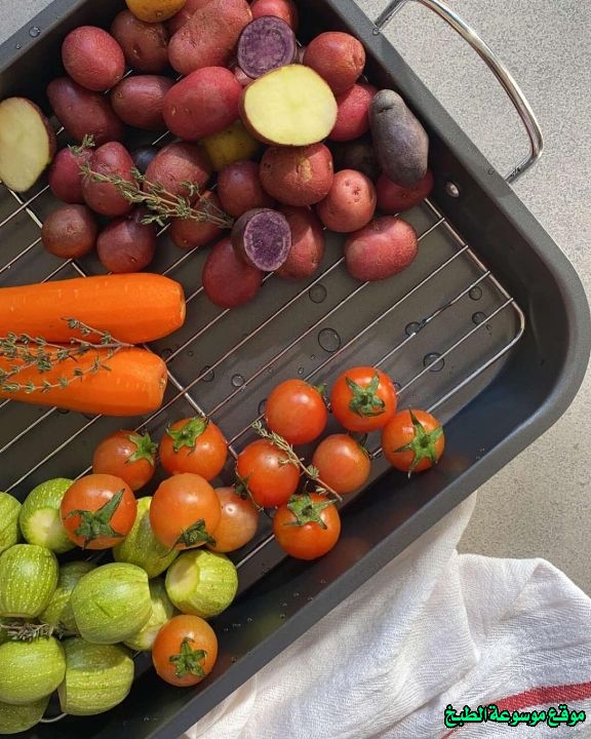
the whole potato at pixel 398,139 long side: 50 mm
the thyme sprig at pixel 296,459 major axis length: 59 mm
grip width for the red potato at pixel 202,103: 32 mm
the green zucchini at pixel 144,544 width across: 40 mm
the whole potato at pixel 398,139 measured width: 26 mm
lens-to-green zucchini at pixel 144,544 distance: 561 mm
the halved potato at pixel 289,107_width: 39 mm
